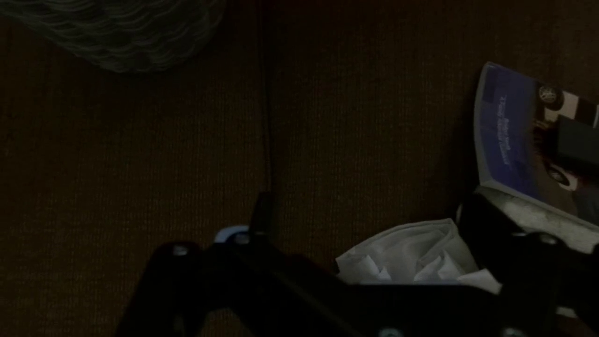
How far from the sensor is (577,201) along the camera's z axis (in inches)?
12.04

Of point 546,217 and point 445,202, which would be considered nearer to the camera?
point 546,217

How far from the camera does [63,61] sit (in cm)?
37.6

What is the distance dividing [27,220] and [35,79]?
0.500 ft

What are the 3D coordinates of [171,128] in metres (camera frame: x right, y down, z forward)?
(-0.137, -0.043, 0.363)

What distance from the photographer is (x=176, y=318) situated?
8.2cm

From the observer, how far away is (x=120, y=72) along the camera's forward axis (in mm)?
366

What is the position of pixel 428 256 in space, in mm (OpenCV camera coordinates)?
(117, 80, 317)

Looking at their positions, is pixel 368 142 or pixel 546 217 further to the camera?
pixel 368 142

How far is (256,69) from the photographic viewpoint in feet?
1.236

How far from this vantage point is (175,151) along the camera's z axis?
0.359 meters

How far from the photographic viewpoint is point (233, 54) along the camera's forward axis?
37.9 cm

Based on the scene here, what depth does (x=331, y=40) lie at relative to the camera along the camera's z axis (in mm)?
382

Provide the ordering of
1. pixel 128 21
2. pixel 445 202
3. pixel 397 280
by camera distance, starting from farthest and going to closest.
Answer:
pixel 445 202, pixel 397 280, pixel 128 21

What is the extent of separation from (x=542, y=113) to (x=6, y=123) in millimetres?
559

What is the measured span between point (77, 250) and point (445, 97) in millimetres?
409

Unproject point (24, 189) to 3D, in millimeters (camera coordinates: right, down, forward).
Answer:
(-284, 20, 352)

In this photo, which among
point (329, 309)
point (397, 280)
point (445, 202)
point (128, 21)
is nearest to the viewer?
point (329, 309)

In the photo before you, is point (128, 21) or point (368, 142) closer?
point (128, 21)

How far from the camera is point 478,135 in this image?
324 millimetres

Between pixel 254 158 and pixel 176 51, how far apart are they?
0.134 m

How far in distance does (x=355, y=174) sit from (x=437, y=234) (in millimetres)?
98

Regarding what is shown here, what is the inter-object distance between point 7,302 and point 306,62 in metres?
0.385
